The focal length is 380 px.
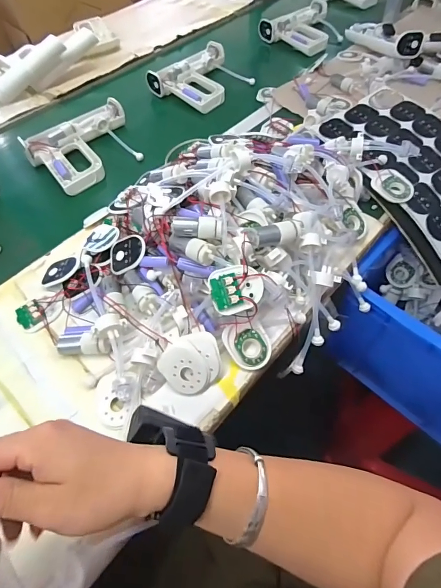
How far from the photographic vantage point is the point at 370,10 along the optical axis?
1.077m

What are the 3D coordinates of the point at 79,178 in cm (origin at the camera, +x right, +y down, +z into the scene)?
(-25.2, -20.8, 64.6)

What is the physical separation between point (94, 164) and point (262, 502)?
23.66 inches

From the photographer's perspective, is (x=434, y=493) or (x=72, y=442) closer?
(x=72, y=442)

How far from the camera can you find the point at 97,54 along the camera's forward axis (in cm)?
94.4

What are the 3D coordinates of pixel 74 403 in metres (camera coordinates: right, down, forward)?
(-0.163, 0.118, 0.431)

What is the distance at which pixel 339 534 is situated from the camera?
0.282 m

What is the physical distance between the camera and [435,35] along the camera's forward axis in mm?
781

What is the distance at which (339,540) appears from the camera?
0.281 m

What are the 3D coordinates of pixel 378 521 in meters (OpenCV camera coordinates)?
(0.104, 0.147, 0.277)

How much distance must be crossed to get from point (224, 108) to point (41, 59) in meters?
0.464

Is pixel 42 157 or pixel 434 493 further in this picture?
pixel 434 493

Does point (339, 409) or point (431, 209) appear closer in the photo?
point (431, 209)

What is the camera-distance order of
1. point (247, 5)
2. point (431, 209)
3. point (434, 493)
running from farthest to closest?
point (247, 5) → point (434, 493) → point (431, 209)

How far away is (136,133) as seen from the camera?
780 millimetres

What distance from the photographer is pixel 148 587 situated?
482 mm

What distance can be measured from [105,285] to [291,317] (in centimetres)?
23.7

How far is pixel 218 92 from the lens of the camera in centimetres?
78.5

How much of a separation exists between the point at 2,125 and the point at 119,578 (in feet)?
2.800

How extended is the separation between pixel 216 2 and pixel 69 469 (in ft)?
4.657

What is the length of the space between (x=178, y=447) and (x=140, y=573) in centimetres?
32.8

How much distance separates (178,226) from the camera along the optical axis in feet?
1.451

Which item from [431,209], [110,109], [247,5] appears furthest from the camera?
[247,5]
